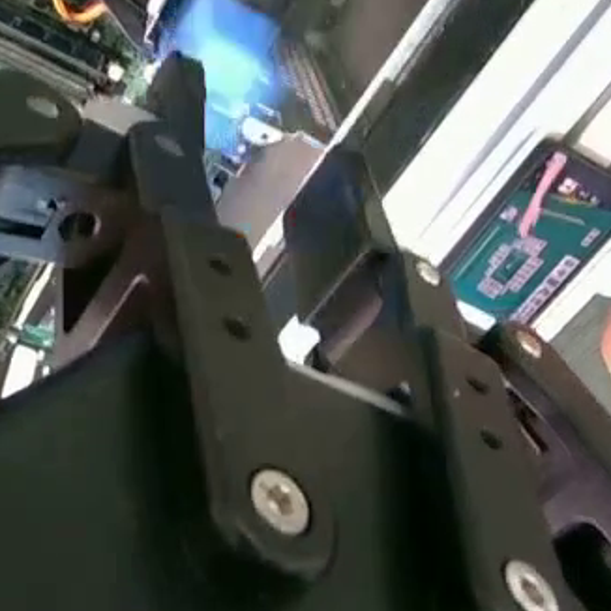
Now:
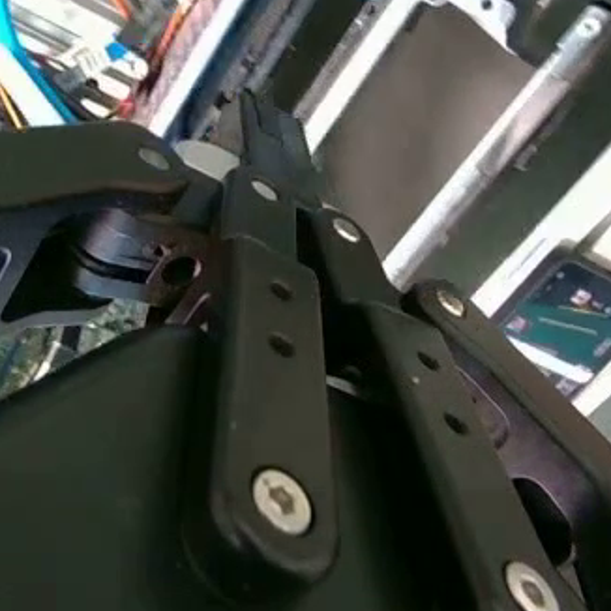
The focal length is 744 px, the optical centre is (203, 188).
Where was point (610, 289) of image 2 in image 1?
[595, 179]
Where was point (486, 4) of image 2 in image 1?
out of view
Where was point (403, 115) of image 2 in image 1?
out of view
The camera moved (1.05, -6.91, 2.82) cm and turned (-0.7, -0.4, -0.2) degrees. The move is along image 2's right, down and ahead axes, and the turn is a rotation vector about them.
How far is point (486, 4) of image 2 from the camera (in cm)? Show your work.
In image 1: out of view, so can't triangulate
Estimated depth ≈ 19.2 cm
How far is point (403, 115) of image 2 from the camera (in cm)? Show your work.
In image 1: out of view, so can't triangulate
Estimated depth ≈ 30.5 cm
